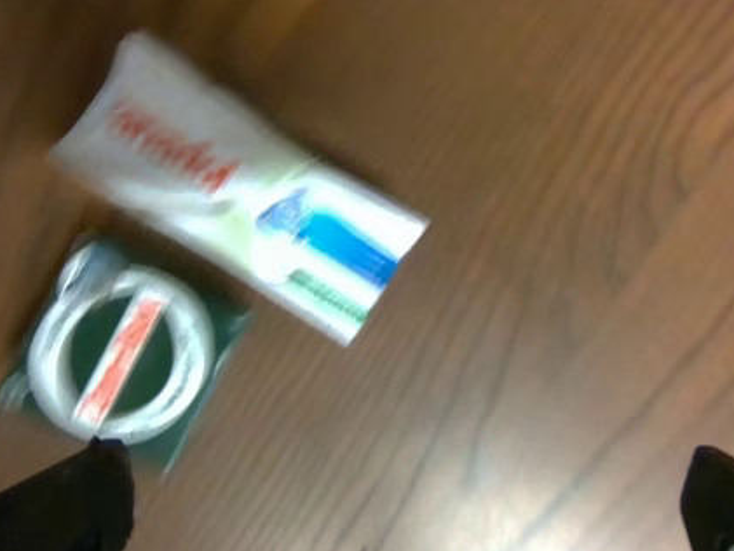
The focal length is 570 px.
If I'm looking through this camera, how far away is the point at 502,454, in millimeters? 244 mm.
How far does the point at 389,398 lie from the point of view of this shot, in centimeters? 23.6 cm.
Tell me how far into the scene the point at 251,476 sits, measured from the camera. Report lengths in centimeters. 23.1 cm.
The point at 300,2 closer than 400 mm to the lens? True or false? True.
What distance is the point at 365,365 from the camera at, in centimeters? 23.4 cm.
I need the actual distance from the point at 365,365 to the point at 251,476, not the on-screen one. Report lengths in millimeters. 64 mm.
